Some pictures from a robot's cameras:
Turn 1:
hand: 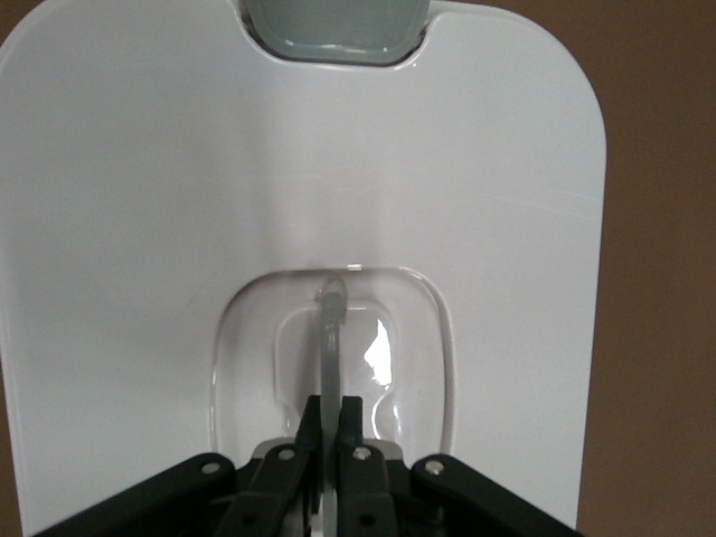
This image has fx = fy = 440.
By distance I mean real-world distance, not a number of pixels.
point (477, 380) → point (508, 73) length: 128 millimeters
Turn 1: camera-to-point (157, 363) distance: 162 millimeters
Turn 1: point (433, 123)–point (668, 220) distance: 342 millimeters
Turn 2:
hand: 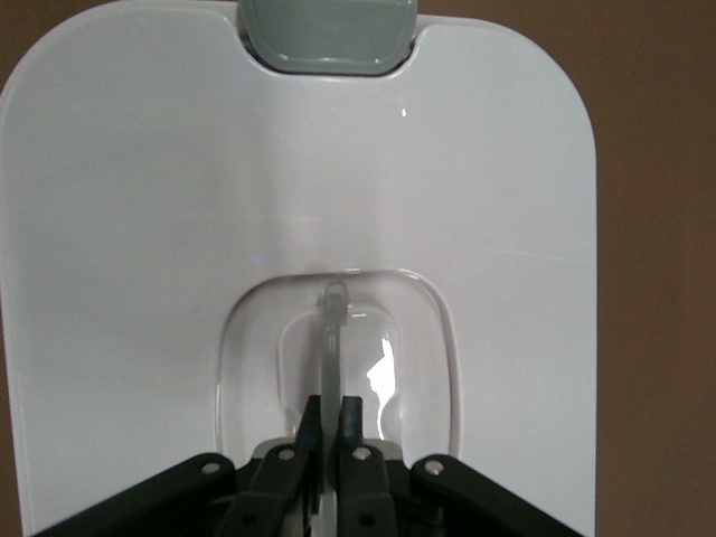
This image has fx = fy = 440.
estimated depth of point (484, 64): 171 millimeters
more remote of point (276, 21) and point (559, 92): point (559, 92)
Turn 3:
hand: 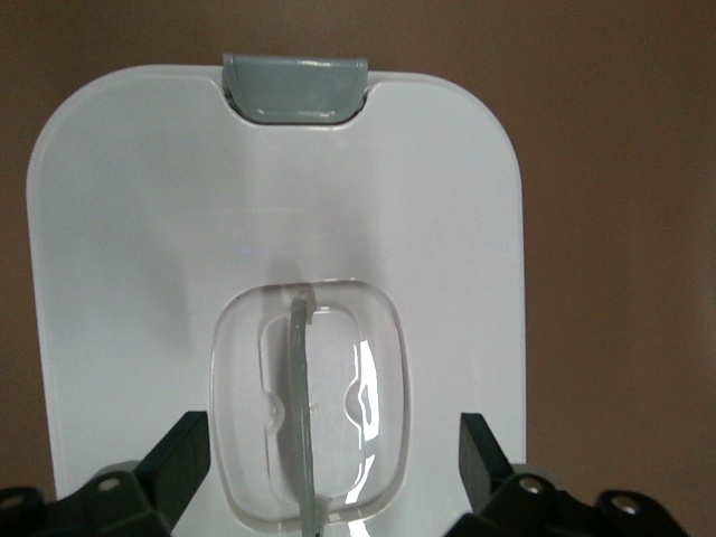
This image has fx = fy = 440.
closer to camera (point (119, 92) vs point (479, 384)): point (119, 92)
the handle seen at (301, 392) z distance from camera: 212 millimeters
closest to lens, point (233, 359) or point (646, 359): point (233, 359)
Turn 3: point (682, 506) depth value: 467 millimeters
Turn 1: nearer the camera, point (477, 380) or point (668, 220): point (477, 380)
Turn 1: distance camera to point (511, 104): 175 millimeters
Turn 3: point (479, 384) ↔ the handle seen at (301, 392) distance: 96 millimeters
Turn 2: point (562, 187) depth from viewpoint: 183 millimeters
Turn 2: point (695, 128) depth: 375 millimeters
